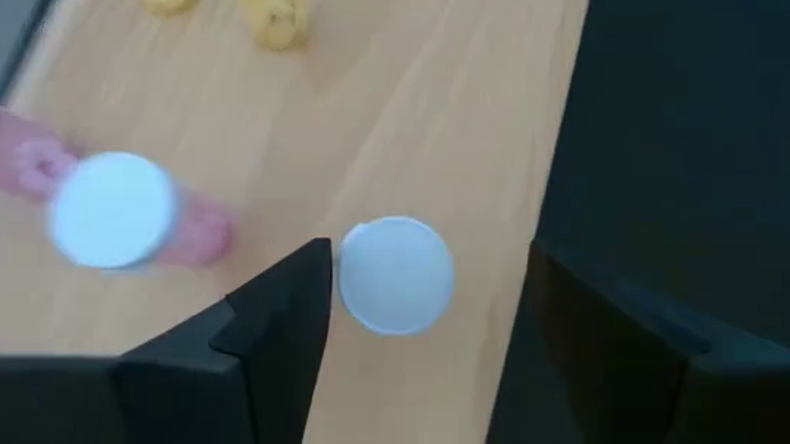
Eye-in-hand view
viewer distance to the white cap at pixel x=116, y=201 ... 106 mm
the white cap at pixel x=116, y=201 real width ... 27 mm
